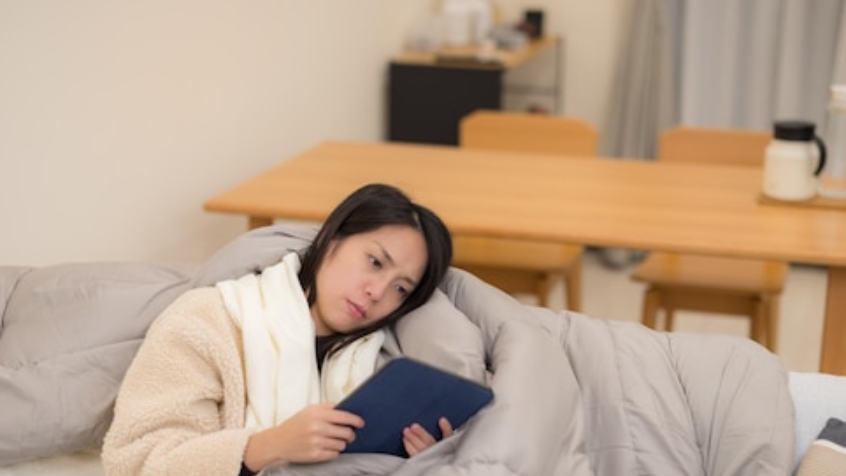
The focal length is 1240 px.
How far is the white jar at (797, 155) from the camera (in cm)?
299.4
